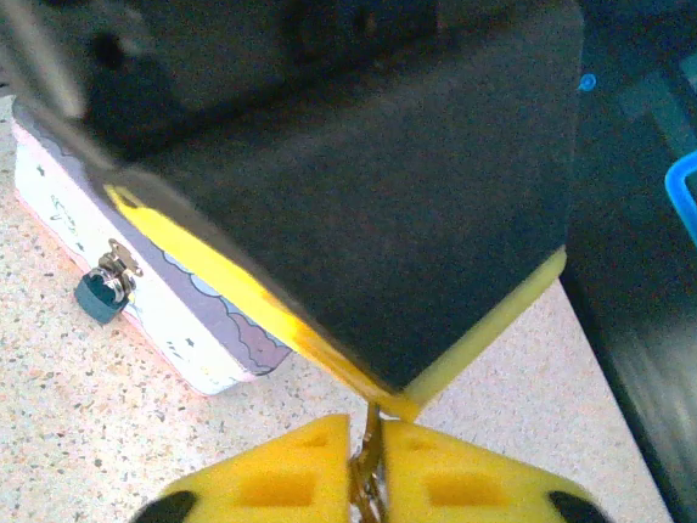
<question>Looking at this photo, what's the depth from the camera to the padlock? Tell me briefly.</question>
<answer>Looks like 24.9 cm.</answer>
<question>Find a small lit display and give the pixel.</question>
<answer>I'd need a view that shows the small lit display, and this one doesn't.</answer>
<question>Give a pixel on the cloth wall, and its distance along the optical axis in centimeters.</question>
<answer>I'd need a view that shows the cloth wall, and this one doesn't.</answer>
